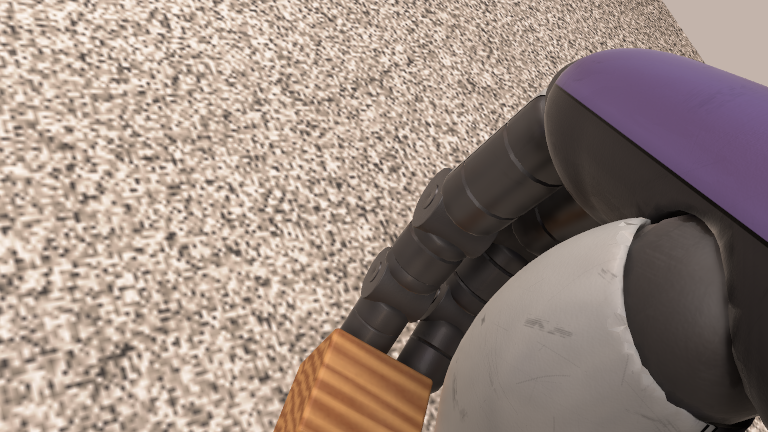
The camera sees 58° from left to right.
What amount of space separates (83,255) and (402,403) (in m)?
0.417

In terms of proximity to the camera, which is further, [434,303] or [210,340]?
[210,340]

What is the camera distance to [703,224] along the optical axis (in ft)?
0.412

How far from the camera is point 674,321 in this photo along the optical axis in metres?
0.117

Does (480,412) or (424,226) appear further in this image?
(424,226)

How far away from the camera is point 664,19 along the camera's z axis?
163.2 centimetres

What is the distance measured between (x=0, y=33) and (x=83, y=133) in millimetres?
130

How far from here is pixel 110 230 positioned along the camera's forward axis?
0.626 m

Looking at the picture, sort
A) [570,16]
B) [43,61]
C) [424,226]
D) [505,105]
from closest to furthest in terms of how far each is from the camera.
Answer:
[424,226]
[43,61]
[505,105]
[570,16]

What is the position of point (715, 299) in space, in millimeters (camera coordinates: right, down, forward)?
(55, 14, 115)

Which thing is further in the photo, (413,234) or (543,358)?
(413,234)

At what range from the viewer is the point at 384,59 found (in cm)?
97.4

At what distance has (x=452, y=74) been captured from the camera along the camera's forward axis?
104.5cm

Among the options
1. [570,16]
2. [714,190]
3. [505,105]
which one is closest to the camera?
[714,190]

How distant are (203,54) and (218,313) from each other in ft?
1.061

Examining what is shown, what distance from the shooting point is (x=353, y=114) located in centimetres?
88.0

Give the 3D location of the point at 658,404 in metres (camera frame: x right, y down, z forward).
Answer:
(0.048, 0.033, 0.121)

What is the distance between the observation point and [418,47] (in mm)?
1034

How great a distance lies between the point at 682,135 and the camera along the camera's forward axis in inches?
5.43

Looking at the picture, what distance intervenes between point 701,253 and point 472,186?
0.132 m

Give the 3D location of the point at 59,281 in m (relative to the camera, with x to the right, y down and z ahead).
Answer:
(-0.272, 0.055, 0.578)

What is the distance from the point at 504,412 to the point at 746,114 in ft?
0.241

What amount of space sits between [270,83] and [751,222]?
762 mm
